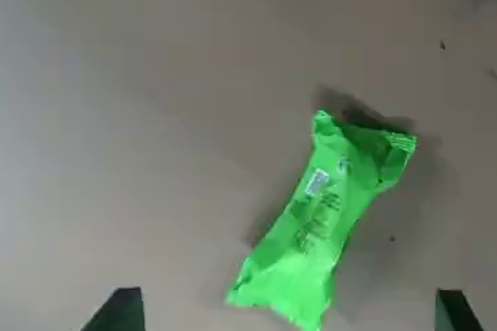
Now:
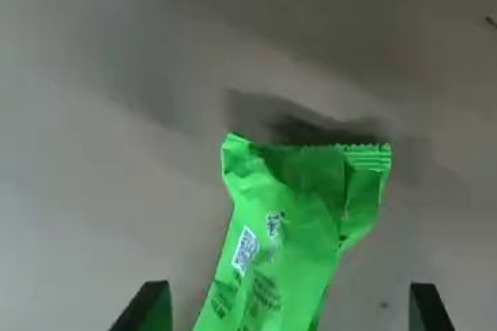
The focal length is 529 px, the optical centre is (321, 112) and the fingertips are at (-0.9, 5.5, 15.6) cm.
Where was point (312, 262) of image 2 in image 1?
[362, 189]
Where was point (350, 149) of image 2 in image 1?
[391, 134]
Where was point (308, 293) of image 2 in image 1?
[356, 206]
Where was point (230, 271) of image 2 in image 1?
[303, 195]
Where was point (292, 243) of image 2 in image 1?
[352, 176]
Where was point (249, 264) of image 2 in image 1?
[320, 188]
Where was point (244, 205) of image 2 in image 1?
[324, 150]
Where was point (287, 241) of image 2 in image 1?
[350, 174]
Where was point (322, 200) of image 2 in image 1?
[372, 157]
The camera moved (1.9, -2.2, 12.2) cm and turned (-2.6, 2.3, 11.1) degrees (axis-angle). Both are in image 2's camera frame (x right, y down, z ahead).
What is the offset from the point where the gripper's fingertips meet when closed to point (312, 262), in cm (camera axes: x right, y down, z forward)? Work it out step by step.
In image 1: (362, 189)
Lens distortion: small
With the camera's turn undone = (362, 189) rotated by (2.6, -2.3, -11.1) degrees = (352, 157)
Parallax in y = 157 - 262 = -105 px
Pixels from centre = 157 - 112 = 45 px
Depth = (focal length * move down - pixels from centre * move ahead) / parallax = (529 * (-2.2) - 45 * 12.2) / (-105) = (-1163.8 - 549) / (-105) = -1712.8 / (-105) = 16.3 cm
Right of the camera = (x - centre x) * depth / focal length = (312 - 321) * 16.3 / 529 = -0.3 cm
Down from the camera = (y - centre y) * depth / focal length = (262 - 112) * 16.3 / 529 = 4.6 cm
From the fingertips = (right, down, depth) - fingertips = (-0.3, 4.6, 16.3) - (-0.9, 5.5, 15.6) = (0.6, -0.9, 0.7) cm
Would closing now pinch that exact spot? maybe
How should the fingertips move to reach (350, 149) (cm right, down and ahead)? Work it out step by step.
In image 1: (391, 134)
Lens distortion: small
With the camera's turn undone = (391, 134) rotated by (2.6, -2.3, -11.1) degrees = (370, 98)
Parallax in y = 98 - 149 = -51 px
Pixels from centre = 98 - 112 = -14 px
Depth = (focal length * move down - pixels from centre * move ahead) / parallax = (529 * (-2.2) - (-14) * 12.2) / (-51) = (-1163.8 - (-170.8)) / (-51) = -993 / (-51) = 19.5 cm
Right of the camera = (x - centre x) * depth / focal length = (350 - 321) * 19.5 / 529 = 1.1 cm
Down from the camera = (y - centre y) * depth / focal length = (149 - 112) * 19.5 / 529 = 1.4 cm
From the fingertips = (right, down, depth) - fingertips = (1.1, 1.4, 19.5) - (-0.9, 5.5, 15.6) = (2.0, -4.1, 3.9) cm
Would closing now pinch that exact spot? no
